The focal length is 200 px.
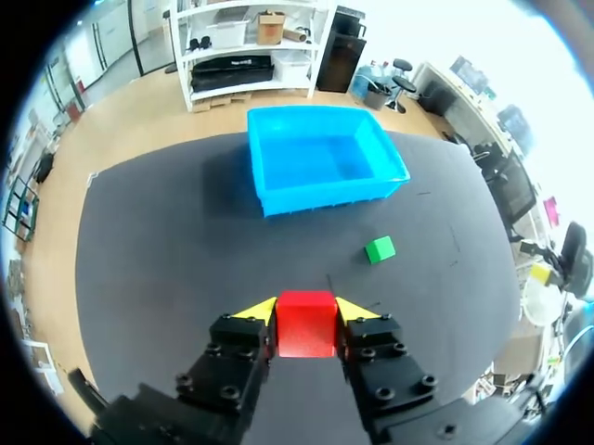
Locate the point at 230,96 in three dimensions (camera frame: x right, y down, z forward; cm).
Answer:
(-64.9, -112.6, 132.2)

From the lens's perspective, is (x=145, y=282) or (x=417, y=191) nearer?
(x=145, y=282)

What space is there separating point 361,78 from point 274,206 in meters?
2.036

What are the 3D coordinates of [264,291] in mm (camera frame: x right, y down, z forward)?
(-54, 83, 239)

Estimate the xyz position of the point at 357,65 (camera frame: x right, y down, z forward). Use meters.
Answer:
(0.525, -1.638, 1.418)

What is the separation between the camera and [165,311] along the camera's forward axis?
198mm

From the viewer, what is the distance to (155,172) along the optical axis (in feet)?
0.892

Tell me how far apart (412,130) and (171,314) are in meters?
2.290

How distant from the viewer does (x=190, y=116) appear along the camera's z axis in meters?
1.240

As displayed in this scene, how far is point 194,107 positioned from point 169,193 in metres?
1.571

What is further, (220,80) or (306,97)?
(306,97)

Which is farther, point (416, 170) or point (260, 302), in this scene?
point (416, 170)

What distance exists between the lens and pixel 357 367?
5.9 cm

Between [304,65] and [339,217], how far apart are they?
163.5 cm

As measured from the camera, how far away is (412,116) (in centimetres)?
181.9

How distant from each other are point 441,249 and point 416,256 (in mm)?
76

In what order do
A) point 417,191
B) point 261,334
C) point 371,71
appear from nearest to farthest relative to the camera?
1. point 261,334
2. point 417,191
3. point 371,71

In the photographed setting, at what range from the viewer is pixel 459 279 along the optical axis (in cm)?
29.8

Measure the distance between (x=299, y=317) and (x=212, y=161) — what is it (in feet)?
0.990

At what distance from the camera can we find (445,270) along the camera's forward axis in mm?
299

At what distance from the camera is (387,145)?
11.42 inches

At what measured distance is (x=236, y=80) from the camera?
3.931 ft

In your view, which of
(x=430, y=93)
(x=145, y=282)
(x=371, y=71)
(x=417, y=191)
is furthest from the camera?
(x=430, y=93)
